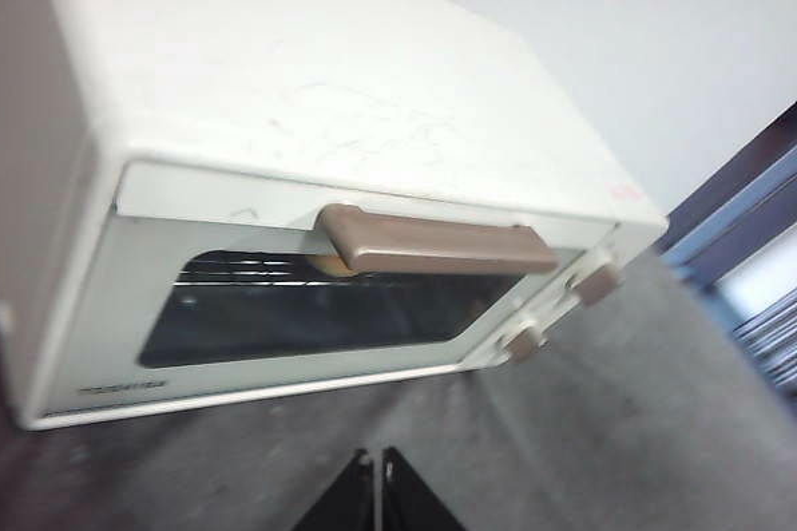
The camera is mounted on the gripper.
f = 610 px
1. Fingertips: closer than 25 cm to the oven at (301,121)? Yes or no?
yes
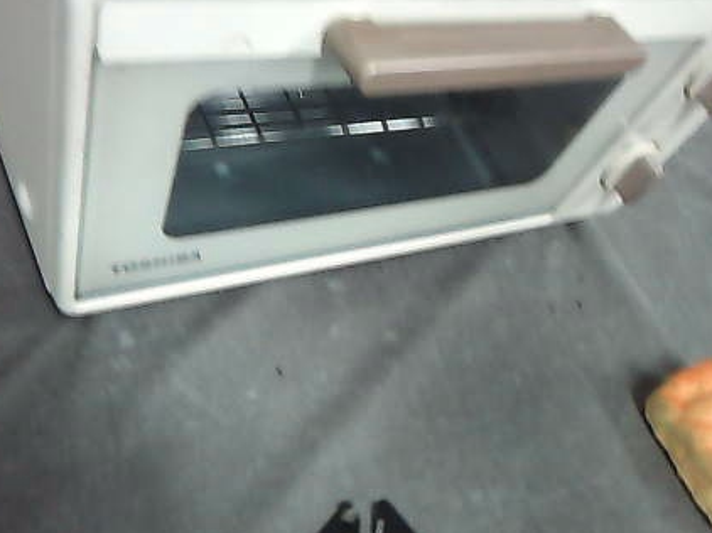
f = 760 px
2. Fingertips: closer than 35 cm to the handle? Yes or no?
yes
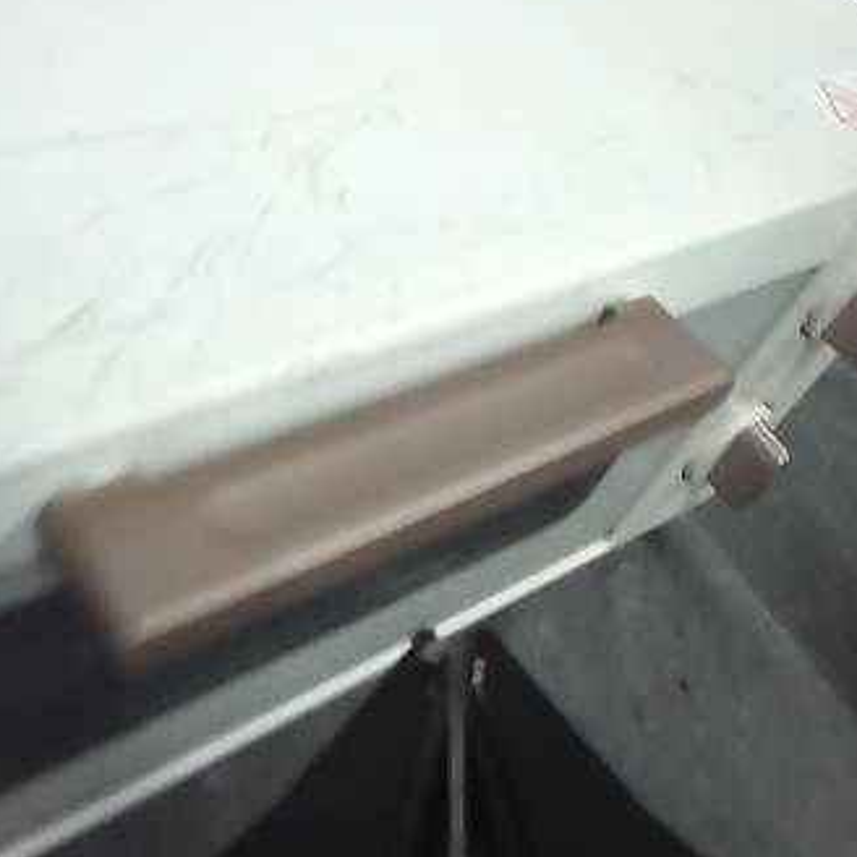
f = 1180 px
3. Fingertips: closer than 10 cm to the handle at (390,474)? Yes or no?
yes
